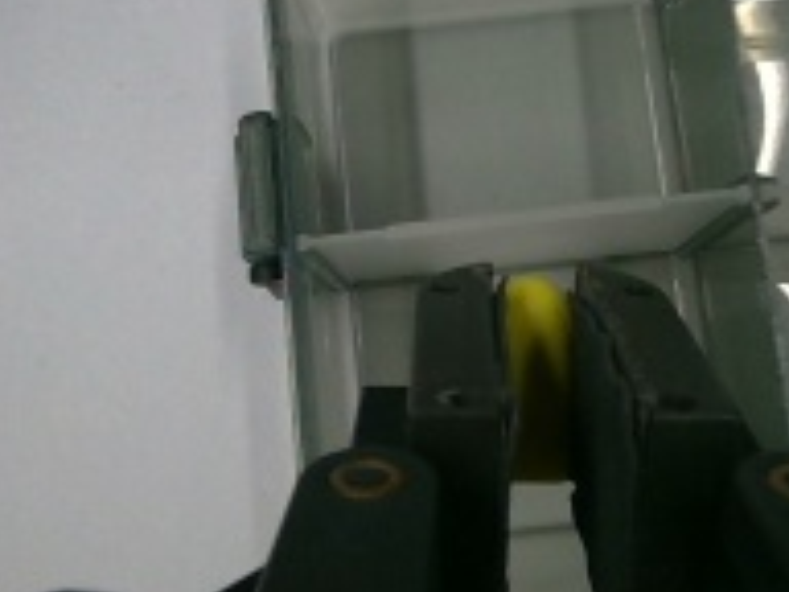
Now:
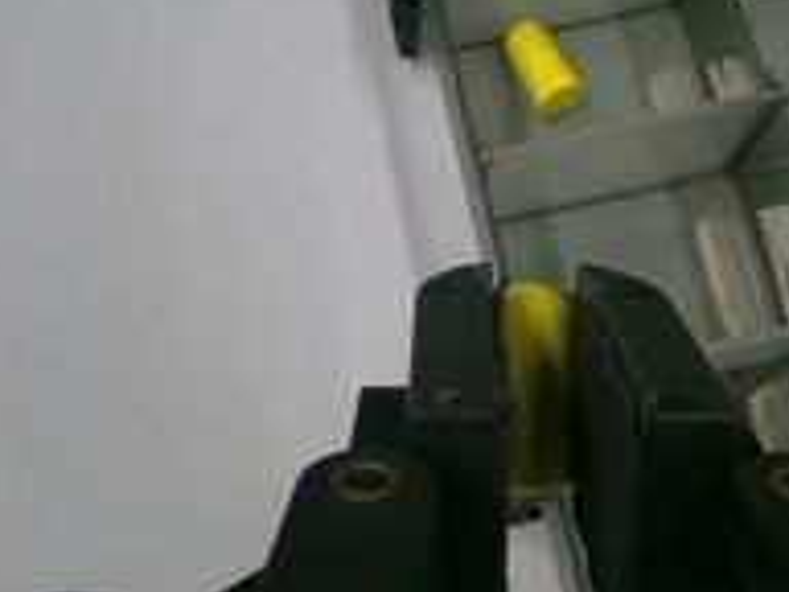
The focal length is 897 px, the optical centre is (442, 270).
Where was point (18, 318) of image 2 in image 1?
out of view
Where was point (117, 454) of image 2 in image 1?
out of view
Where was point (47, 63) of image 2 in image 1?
out of view
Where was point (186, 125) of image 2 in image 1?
out of view
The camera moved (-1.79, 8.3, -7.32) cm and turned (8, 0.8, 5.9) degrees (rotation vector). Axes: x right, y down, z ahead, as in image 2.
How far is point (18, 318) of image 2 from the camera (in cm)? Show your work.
In image 1: out of view, so can't triangulate
Estimated depth ≈ 22.0 cm
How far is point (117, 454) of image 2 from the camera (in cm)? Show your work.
In image 1: out of view, so can't triangulate
Estimated depth ≈ 21.0 cm
